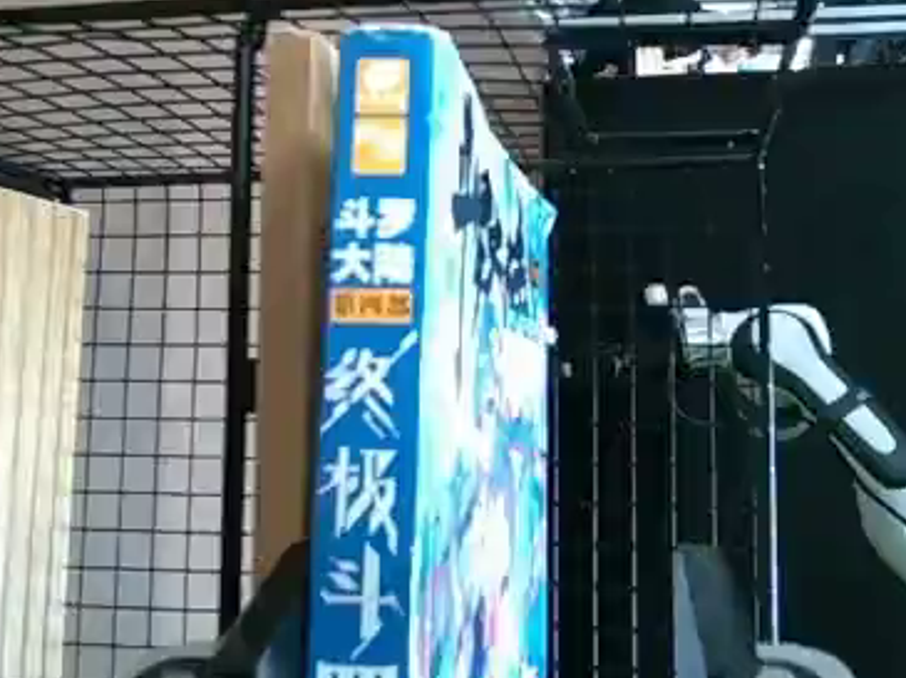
The left-right offset of the book at (415, 483) with respect to the end effector is 1.3 cm to the left.
In the gripper's frame, the book at (415, 483) sits relative to its pointing line, up or down, at 2.2 cm up.
The camera is separated from the book at (415, 483) by 13.8 cm.
